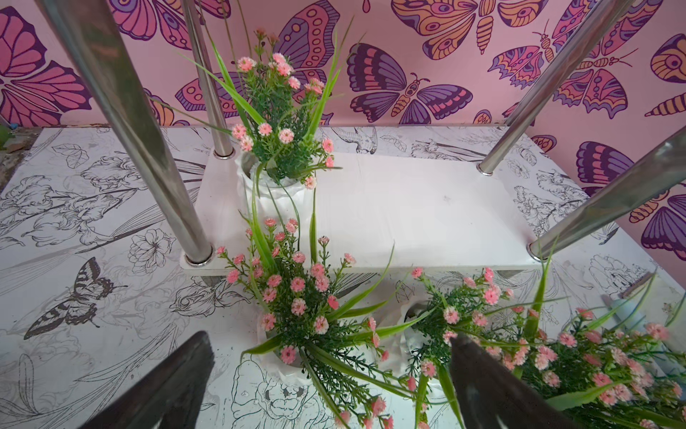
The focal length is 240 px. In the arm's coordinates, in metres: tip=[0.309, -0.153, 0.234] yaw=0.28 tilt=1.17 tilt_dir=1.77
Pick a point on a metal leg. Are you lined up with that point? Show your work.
Metal leg: pixel (82, 21)
Going straight down, the gripper lands at: (296, 396)
Error right in the image ~ -0.121 m
Error up in the image ~ 0.107 m
Image right, in the arm's axes = (cos(yaw), sin(yaw)) = (cos(0.28), sin(0.28)) = (0.961, 0.276)
Image up, in the arm's axes = (-sin(yaw), cos(yaw)) = (-0.276, 0.961)
Move = error right * image right + error up * image up = -0.121 * (0.961, 0.276) + 0.107 * (-0.276, 0.961) = (-0.146, 0.069) m
Target = tip + move = (0.309, -0.153) + (-0.146, 0.069) = (0.163, -0.084) m
Length of the move = sqrt((-0.146)**2 + 0.069**2) = 0.161 m
Lined up (within 0.02 m)? 0.161 >= 0.02, so no
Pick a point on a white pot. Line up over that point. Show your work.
White pot: pixel (284, 203)
Going straight down, the gripper lands at: (296, 396)
Error right in the image ~ -0.033 m
Error up in the image ~ 0.139 m
Image right, in the arm's axes = (cos(yaw), sin(yaw)) = (cos(0.28), sin(0.28)) = (0.961, 0.276)
Image up, in the arm's axes = (-sin(yaw), cos(yaw)) = (-0.276, 0.961)
Move = error right * image right + error up * image up = -0.033 * (0.961, 0.276) + 0.139 * (-0.276, 0.961) = (-0.070, 0.124) m
Target = tip + move = (0.309, -0.153) + (-0.070, 0.124) = (0.239, -0.029) m
Length of the move = sqrt((-0.070)**2 + 0.124**2) = 0.142 m
Already lined up (within 0.02 m)? 0.142 >= 0.02, so no
